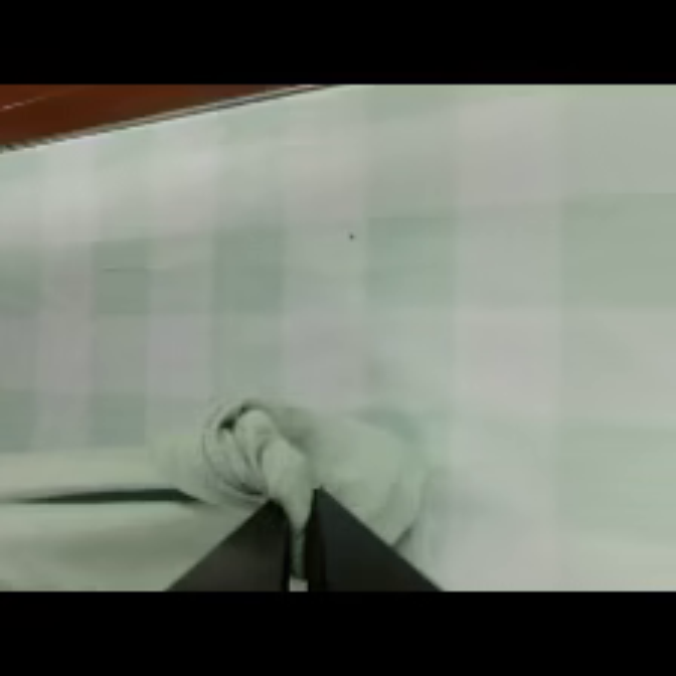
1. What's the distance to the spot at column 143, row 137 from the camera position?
342 mm
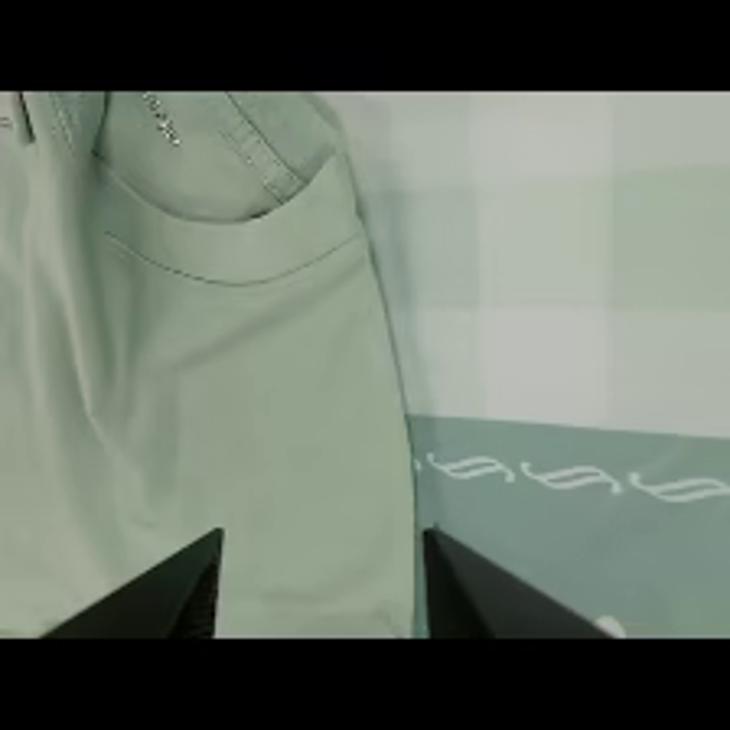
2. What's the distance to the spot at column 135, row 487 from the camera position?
369 mm
